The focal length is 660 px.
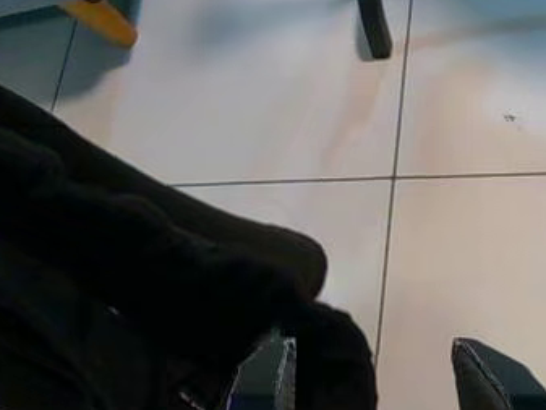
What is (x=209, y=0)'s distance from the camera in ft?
3.524

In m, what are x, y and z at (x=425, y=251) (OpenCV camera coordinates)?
(0.186, 0.058, 0.787)

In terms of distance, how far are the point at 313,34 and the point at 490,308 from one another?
0.474m

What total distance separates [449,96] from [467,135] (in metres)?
0.062

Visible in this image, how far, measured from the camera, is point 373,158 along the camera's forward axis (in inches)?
33.84

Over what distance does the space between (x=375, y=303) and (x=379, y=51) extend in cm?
34.7

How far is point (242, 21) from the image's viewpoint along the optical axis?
1.031 metres

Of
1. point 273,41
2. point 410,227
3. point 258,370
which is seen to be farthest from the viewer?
point 273,41

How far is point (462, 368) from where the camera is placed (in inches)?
4.07

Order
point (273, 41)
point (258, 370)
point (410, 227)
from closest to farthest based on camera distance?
point (258, 370)
point (410, 227)
point (273, 41)

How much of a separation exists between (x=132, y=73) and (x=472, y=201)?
0.583 metres

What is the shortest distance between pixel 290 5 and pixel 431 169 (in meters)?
0.354

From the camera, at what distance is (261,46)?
0.997m

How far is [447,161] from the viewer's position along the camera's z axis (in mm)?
821

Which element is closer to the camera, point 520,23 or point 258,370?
point 258,370

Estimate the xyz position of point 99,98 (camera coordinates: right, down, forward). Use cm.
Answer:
(-27.4, -16.7, 108.5)

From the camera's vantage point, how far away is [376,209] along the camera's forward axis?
2.725 feet

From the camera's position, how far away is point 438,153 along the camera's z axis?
32.65 inches

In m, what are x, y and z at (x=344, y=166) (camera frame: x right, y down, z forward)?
(0.095, -0.050, 0.871)

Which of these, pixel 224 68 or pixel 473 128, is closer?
pixel 473 128

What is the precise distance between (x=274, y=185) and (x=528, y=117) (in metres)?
0.339

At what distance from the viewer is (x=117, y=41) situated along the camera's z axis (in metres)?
1.079

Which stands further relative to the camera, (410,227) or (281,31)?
(281,31)
